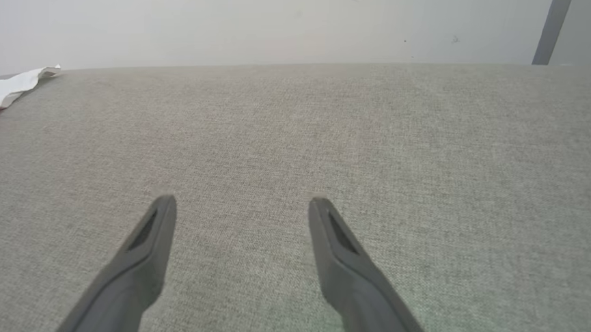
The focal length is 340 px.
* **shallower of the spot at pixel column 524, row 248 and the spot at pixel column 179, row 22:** The spot at pixel column 524, row 248.
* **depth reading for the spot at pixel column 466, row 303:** 13.7 centimetres.
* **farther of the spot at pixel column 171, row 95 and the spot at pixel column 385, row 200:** The spot at pixel column 171, row 95.
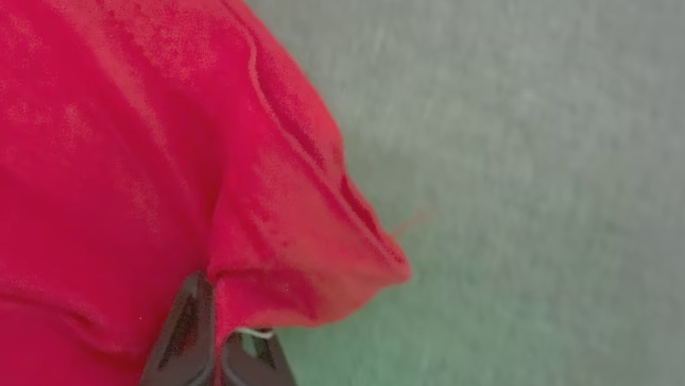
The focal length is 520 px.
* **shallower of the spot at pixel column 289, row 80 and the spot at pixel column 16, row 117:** The spot at pixel column 16, row 117.
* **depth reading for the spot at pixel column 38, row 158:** 9.8 centimetres.
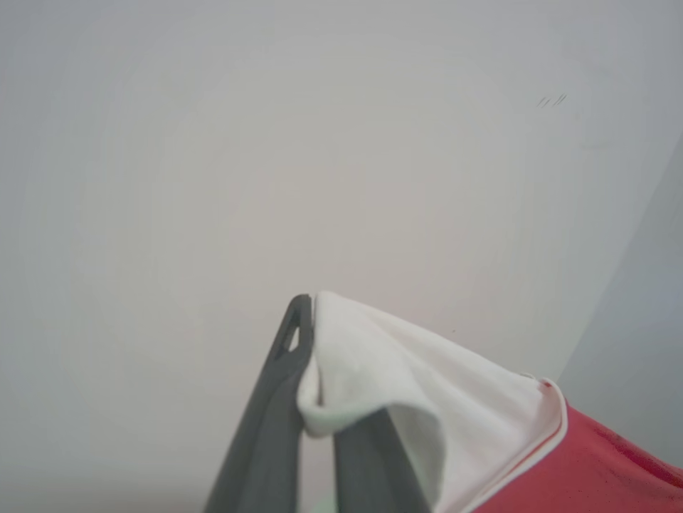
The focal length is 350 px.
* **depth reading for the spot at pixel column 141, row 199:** 26.1 centimetres.
